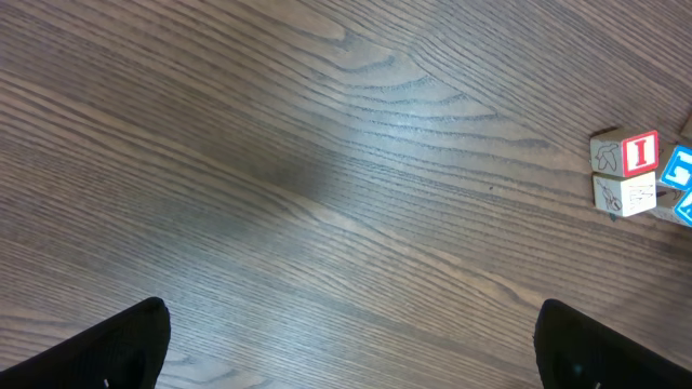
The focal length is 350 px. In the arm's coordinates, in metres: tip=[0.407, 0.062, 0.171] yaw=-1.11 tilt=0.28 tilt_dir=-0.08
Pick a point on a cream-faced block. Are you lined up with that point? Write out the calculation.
Cream-faced block: at (625, 195)
Where the gripper would land: (312, 189)
Error right in the image ≈ 0.244 m
Error up in the image ≈ -0.003 m
Image right, in the arm's axes = (cos(yaw), sin(yaw)) = (cos(-1.11), sin(-1.11)) = (0.445, -0.896)
Image up, in the arm's axes = (-sin(yaw), cos(yaw)) = (0.896, 0.445)
Move = error right * image right + error up * image up = 0.244 * (0.445, -0.896) + (-0.003) * (0.896, 0.445) = (0.106, -0.220) m
New position = tip + move = (0.407, 0.062) + (0.106, -0.220) = (0.513, -0.158) m
Distance to move = sqrt(0.106^2 + (-0.220)^2) = 0.244 m
Lined up (within 0.02 m)? 0.244 >= 0.02, so no
